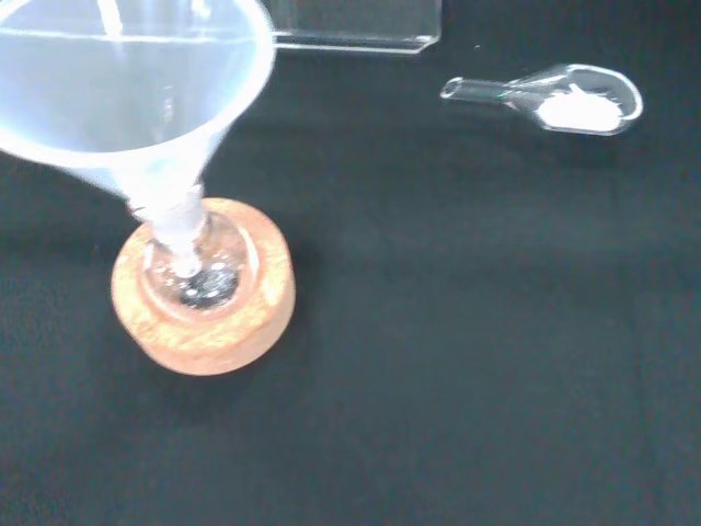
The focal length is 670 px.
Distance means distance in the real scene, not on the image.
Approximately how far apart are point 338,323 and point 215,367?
62mm

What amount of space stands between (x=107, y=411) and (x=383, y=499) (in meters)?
0.128

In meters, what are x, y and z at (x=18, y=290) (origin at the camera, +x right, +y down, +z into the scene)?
(-0.163, 0.013, 0.328)

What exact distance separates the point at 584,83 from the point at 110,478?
0.318 meters

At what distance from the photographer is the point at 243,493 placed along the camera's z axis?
0.286 meters

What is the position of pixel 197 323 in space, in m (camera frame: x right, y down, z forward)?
(-0.067, 0.026, 0.286)

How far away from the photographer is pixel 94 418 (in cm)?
30.0

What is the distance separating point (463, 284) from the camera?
1.092 ft

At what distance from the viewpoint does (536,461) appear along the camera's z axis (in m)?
0.294

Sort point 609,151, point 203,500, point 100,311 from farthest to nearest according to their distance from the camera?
point 609,151 > point 100,311 > point 203,500

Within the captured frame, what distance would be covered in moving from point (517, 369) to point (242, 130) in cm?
19.6

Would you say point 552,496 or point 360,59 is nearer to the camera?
point 552,496

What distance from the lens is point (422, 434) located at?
29.8 cm

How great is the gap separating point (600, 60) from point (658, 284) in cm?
14.8

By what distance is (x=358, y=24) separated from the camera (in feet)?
1.353

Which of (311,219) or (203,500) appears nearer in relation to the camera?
(203,500)

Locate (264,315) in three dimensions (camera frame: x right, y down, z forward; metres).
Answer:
(-0.039, 0.023, 0.294)

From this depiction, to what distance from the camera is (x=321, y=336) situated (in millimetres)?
319

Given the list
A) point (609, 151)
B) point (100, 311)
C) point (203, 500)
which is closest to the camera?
point (203, 500)

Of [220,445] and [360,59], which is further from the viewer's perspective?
[360,59]

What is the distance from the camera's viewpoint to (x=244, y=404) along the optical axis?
0.304 metres

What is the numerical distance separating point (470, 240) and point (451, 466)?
11.4 cm

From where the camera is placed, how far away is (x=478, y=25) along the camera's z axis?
0.415m
